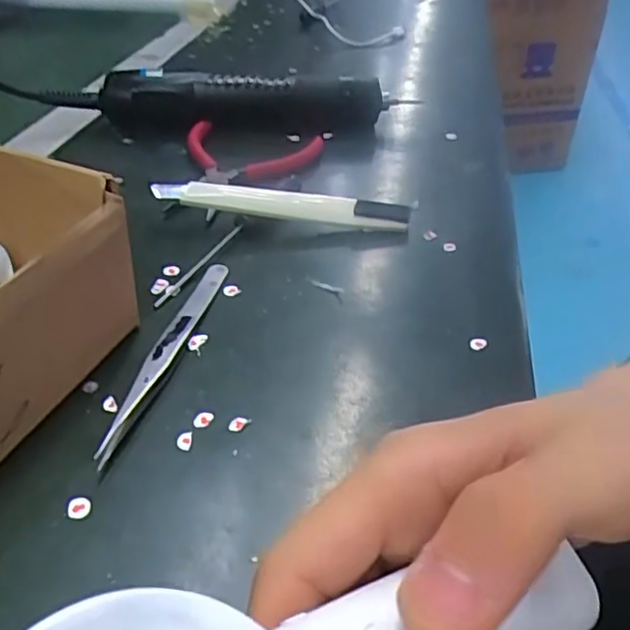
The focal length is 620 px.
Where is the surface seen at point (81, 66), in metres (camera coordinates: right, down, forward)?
(-0.305, -0.325, 0.814)

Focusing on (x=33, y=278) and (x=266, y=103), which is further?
(x=266, y=103)

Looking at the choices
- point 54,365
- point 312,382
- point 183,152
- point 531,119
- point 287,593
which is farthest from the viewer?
point 531,119

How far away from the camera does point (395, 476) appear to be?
0.483ft

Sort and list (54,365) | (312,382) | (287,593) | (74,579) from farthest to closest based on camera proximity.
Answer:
1. (312,382)
2. (54,365)
3. (74,579)
4. (287,593)

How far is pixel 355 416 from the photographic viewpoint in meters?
0.247

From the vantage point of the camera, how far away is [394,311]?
298 millimetres

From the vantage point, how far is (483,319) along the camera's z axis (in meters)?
0.291

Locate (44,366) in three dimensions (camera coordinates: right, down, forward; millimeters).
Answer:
(-99, 19, 228)

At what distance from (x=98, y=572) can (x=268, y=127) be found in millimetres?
329

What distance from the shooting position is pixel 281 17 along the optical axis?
0.691m

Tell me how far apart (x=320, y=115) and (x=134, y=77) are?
0.434ft

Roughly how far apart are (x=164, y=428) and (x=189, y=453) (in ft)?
0.049

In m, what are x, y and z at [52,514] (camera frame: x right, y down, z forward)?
(-0.088, 0.067, 0.209)

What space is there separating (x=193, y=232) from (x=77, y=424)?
0.458ft

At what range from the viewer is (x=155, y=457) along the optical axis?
0.230 meters

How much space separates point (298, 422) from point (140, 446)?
0.060m

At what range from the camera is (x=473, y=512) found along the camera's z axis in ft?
0.408

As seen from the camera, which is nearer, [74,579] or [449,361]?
[74,579]

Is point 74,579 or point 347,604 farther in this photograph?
point 74,579

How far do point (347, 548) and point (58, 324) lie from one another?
0.474 ft

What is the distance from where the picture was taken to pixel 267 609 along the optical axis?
13.3cm

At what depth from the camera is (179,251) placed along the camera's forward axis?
1.093ft
